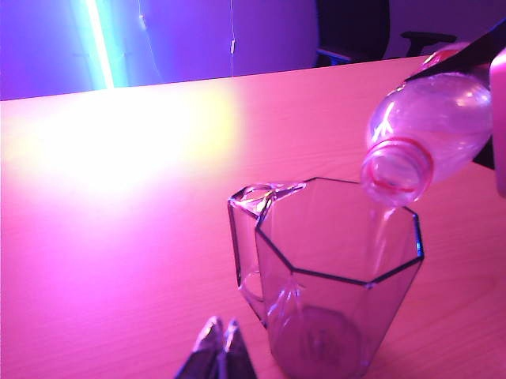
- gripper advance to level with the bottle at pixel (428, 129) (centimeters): 10.9
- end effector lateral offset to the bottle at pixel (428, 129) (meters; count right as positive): +0.092
